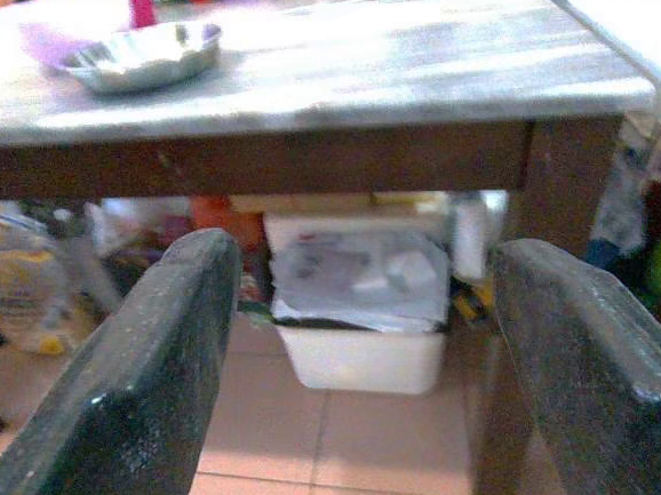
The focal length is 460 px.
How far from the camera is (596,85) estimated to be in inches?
12.62

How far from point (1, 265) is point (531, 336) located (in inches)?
46.69

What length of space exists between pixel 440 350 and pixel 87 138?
705 millimetres

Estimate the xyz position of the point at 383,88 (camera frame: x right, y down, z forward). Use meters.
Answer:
(0.042, -0.124, 0.363)

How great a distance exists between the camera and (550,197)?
0.400m

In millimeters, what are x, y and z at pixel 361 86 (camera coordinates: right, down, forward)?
(25, -129, 374)

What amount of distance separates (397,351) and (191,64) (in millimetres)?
631

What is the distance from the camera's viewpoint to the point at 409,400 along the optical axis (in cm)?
96.7

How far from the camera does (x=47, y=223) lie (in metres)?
1.084

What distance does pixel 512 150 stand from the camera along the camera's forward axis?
0.387m

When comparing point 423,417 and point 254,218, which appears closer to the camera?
point 423,417

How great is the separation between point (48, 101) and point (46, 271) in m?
0.696

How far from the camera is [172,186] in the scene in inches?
18.31

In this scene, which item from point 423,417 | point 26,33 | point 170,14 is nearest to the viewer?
point 26,33

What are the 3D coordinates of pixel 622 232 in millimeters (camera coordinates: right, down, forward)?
(432, -22, 693)

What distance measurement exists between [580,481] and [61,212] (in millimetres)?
1257

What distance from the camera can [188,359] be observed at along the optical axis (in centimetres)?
6.9

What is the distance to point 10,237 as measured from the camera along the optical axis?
1.012m

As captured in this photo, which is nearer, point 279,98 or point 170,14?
point 279,98

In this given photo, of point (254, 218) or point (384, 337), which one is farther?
point (254, 218)

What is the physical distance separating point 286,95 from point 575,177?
24.7 centimetres

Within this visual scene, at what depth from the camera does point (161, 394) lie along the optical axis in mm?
63

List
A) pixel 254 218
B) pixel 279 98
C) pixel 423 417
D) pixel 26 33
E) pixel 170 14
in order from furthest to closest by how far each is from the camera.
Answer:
pixel 254 218
pixel 423 417
pixel 170 14
pixel 26 33
pixel 279 98
